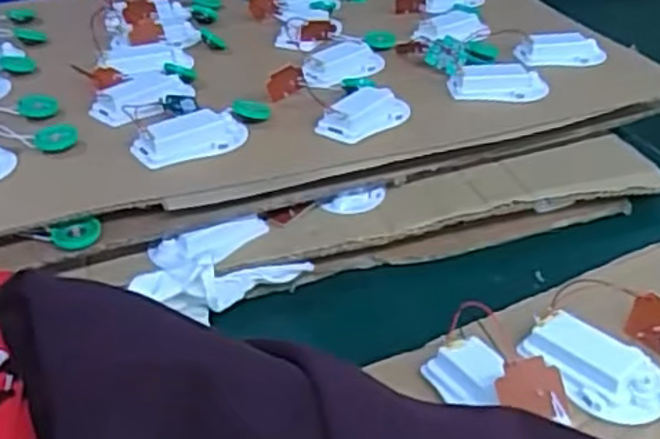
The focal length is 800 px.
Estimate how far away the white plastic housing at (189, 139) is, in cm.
57.0
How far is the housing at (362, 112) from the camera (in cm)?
60.4
